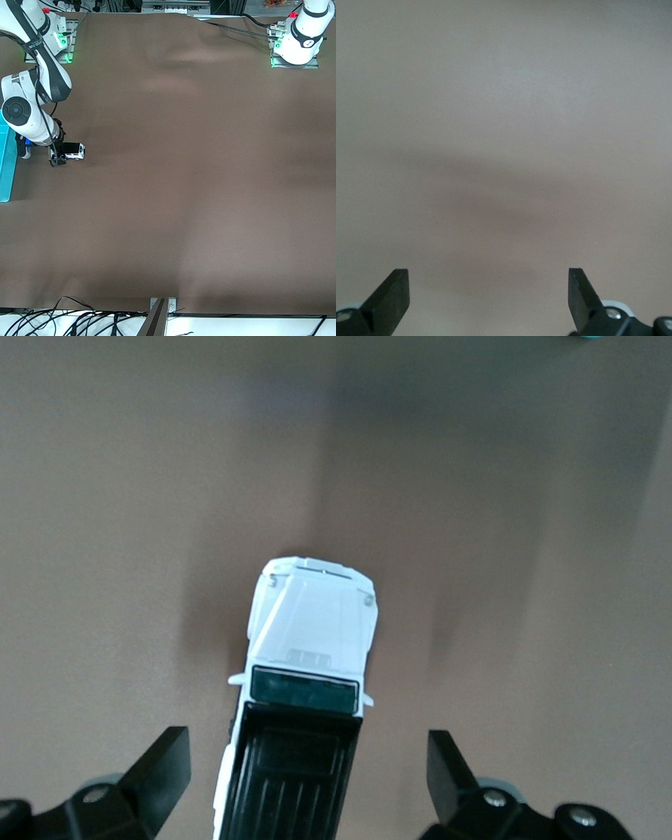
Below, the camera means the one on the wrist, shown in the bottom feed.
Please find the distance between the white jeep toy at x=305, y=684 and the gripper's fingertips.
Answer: 2.9 cm
